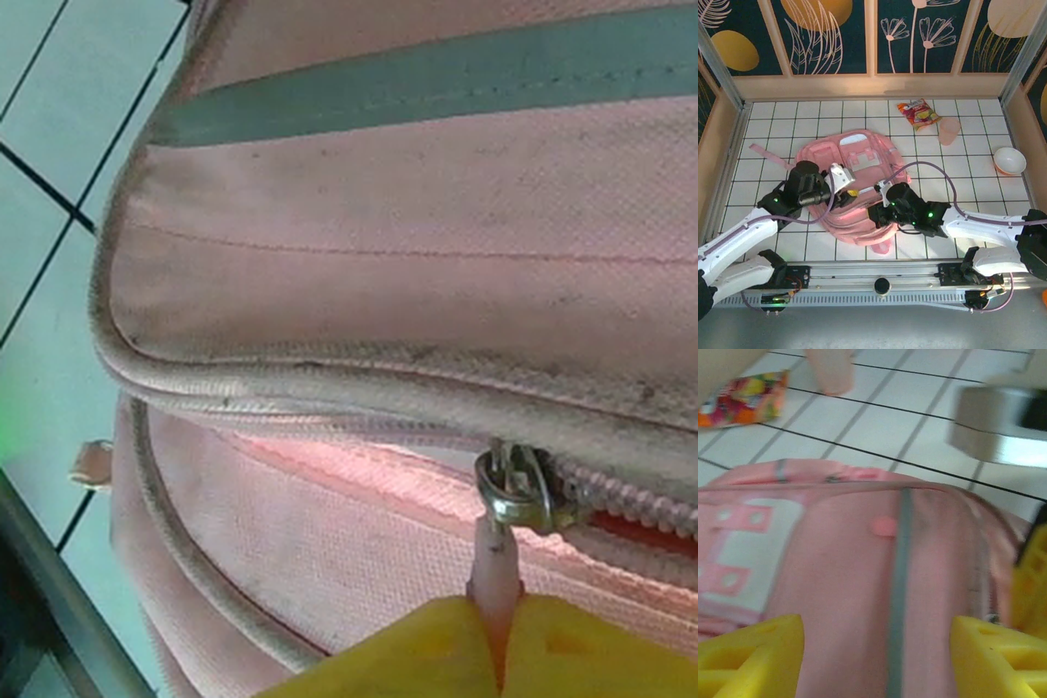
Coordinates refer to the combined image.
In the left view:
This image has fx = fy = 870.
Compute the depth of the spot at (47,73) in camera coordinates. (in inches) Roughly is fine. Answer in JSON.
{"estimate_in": 17}
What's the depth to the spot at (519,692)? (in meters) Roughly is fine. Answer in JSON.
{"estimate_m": 0.07}
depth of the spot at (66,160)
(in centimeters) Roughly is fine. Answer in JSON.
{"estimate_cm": 39}
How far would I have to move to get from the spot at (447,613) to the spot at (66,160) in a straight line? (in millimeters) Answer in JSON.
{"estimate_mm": 351}
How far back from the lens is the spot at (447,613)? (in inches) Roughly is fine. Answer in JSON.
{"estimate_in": 3}
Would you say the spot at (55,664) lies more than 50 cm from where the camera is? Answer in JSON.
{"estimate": false}
